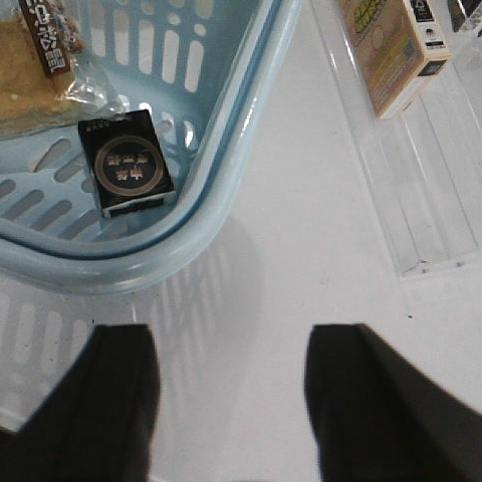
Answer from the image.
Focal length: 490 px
- Tell me how wide the small black tissue packet at pixel (121, 146) is. Measure in centimeters.
- 5.3 cm
- Find the distance between the small black tissue packet at pixel (121, 146) and the camera. Measure in centimeters.
- 37.0 cm
